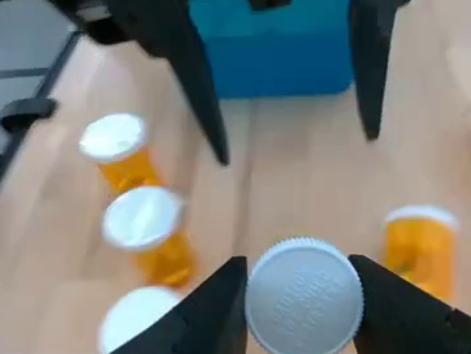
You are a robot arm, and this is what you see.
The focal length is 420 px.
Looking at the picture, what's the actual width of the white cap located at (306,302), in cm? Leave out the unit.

2.7

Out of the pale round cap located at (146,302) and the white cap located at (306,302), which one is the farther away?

pale round cap

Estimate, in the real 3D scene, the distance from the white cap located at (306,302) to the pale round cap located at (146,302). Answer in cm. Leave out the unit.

14.6

